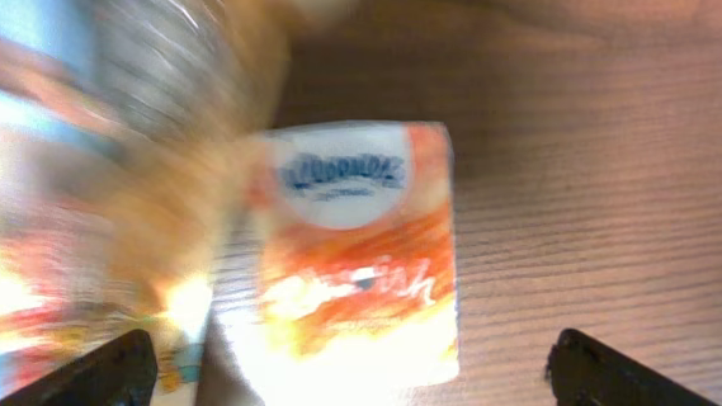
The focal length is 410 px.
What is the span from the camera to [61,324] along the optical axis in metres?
0.121

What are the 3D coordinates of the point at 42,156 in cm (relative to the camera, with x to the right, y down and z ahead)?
(-9.2, -1.3, 11.6)

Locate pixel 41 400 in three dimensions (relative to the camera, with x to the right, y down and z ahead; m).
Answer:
(-0.052, 0.032, 0.065)

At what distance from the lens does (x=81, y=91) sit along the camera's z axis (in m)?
0.115

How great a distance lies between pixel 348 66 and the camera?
125 millimetres

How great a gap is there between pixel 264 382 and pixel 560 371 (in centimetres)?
9.4

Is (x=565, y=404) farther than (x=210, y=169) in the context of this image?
No

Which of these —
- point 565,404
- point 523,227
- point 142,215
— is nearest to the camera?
point 565,404

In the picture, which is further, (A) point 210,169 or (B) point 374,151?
(A) point 210,169

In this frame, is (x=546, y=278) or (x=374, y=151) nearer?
(x=374, y=151)

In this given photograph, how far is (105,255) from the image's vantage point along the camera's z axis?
122 millimetres

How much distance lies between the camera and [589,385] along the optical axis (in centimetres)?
7.7

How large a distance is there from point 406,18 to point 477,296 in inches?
3.74

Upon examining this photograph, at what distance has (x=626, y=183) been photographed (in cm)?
14.7

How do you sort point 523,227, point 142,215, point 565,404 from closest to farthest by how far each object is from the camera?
point 565,404, point 142,215, point 523,227

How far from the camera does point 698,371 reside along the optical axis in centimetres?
16.7

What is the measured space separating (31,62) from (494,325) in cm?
16.7

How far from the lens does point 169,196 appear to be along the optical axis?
12.3 centimetres

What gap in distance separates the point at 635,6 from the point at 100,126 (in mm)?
172

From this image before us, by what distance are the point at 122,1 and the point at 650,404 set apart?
14.9 centimetres

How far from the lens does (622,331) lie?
0.157m

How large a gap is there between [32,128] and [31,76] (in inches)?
0.57

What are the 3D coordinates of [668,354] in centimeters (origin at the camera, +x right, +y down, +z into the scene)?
(12.0, 6.0, 16.2)
